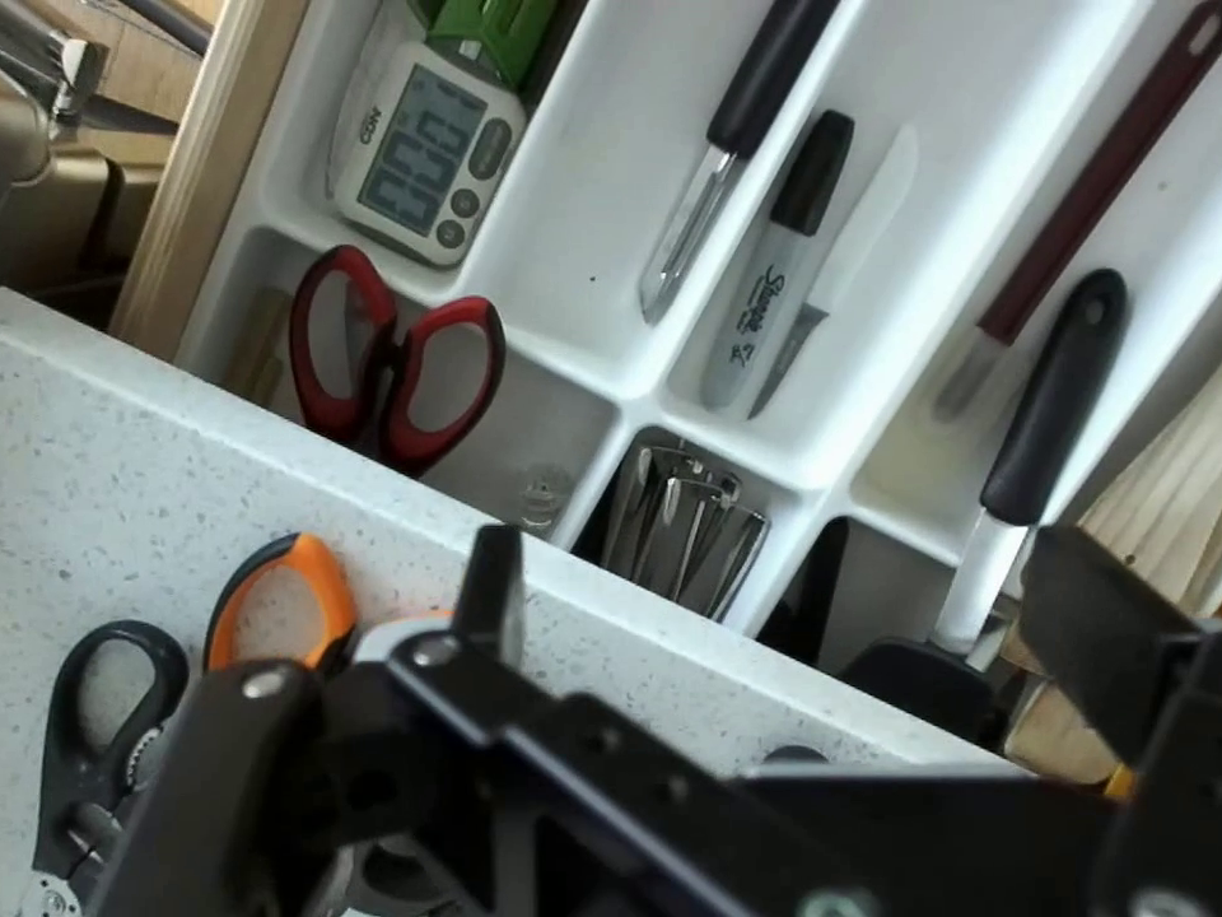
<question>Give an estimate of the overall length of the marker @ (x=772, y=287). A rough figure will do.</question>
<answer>14 cm</answer>
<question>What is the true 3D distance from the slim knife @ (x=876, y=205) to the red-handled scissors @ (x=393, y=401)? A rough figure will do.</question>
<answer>23 cm</answer>
